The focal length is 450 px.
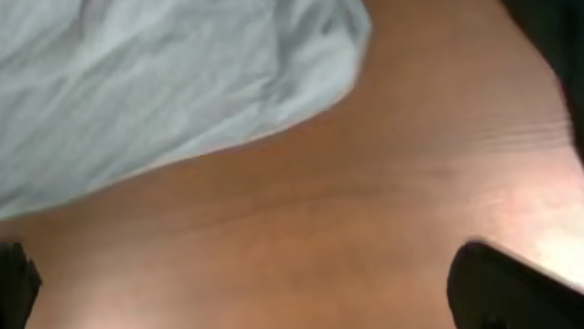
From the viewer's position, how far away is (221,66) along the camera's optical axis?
0.295 meters

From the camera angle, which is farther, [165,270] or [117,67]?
[165,270]

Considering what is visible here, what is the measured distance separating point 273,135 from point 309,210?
0.204 ft

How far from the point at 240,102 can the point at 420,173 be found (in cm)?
13.0

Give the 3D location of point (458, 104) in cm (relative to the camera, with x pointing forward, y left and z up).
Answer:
(29.1, -10.4, 3.8)

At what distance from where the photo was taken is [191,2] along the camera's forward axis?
0.282m

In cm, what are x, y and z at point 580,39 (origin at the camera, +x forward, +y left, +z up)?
(26.2, -15.9, 7.0)

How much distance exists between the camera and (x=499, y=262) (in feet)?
0.293

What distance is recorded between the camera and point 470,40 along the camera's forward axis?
27.6 cm

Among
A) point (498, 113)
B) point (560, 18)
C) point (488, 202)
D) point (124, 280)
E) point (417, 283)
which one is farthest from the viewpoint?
point (124, 280)

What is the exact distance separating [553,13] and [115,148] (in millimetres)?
296

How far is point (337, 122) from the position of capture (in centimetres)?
30.3

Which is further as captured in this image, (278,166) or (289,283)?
(289,283)

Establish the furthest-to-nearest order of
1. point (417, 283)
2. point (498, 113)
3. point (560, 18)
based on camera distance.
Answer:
point (417, 283) > point (498, 113) > point (560, 18)

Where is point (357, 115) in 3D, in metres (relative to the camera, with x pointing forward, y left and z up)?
(0.300, -0.042, 0.033)

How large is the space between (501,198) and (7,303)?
11.78 inches

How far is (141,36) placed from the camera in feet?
0.960

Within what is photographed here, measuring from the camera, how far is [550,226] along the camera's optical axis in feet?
1.038

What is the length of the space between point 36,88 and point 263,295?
241mm

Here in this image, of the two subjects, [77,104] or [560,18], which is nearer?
[560,18]

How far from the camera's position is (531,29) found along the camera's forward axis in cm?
26.7

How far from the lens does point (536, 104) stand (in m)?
0.287

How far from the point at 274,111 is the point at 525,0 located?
0.160 meters
